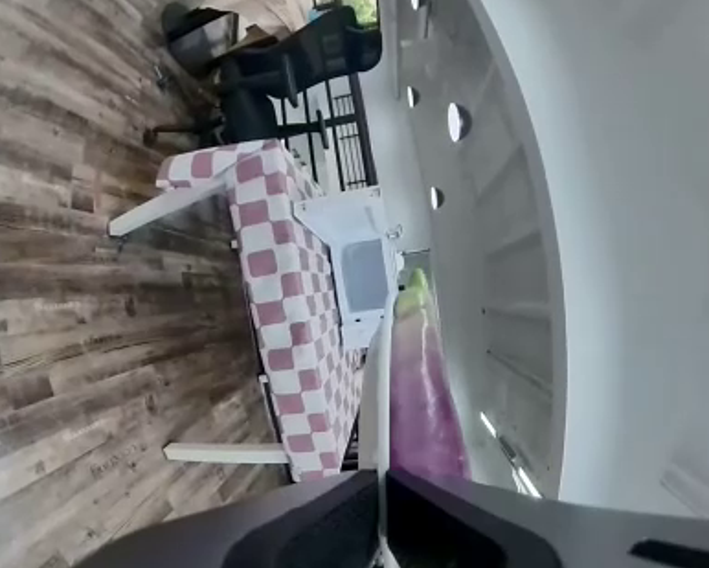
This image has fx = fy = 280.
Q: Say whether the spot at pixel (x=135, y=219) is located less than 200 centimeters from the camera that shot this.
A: Yes
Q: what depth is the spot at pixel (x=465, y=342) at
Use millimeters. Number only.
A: 5684
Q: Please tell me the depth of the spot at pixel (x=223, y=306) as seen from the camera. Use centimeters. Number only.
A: 157.4
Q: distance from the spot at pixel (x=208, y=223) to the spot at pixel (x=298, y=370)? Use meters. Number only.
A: 1.226
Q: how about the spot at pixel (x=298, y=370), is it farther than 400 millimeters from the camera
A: Yes
